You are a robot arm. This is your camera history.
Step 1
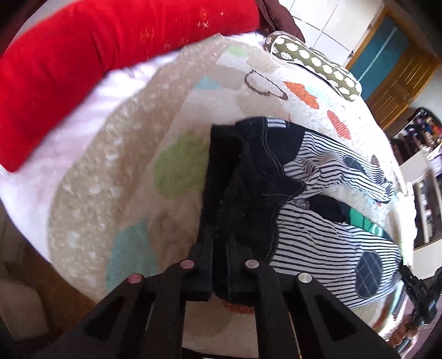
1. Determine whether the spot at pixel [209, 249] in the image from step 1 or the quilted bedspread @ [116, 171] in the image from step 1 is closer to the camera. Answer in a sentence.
Of the two, the spot at pixel [209, 249] in the image from step 1 and the quilted bedspread @ [116, 171] in the image from step 1, the one nearest the camera is the spot at pixel [209, 249] in the image from step 1.
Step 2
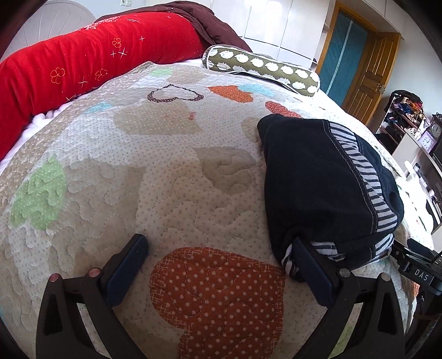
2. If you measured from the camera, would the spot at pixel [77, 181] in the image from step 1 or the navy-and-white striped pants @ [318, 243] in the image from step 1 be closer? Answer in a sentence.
Comparing the spot at pixel [77, 181] in the image from step 1 with the navy-and-white striped pants @ [318, 243] in the image from step 1, the nearer to the camera is the spot at pixel [77, 181] in the image from step 1.
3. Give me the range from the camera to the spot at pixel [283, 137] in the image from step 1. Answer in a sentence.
The camera is separated from the spot at pixel [283, 137] in the image from step 1 by 0.211 m.
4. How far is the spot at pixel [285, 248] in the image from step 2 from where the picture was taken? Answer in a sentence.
The distance from the camera to the spot at pixel [285, 248] in the image from step 2 is 0.099 m.
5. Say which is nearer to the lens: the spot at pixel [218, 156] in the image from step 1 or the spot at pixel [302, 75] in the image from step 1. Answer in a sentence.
For the spot at pixel [218, 156] in the image from step 1 versus the spot at pixel [302, 75] in the image from step 1, closer to the camera is the spot at pixel [218, 156] in the image from step 1.
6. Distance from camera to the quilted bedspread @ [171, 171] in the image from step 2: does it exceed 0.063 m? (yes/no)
yes
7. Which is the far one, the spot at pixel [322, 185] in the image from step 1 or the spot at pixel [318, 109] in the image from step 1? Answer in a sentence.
Of the two, the spot at pixel [322, 185] in the image from step 1 and the spot at pixel [318, 109] in the image from step 1, the farther is the spot at pixel [318, 109] in the image from step 1.
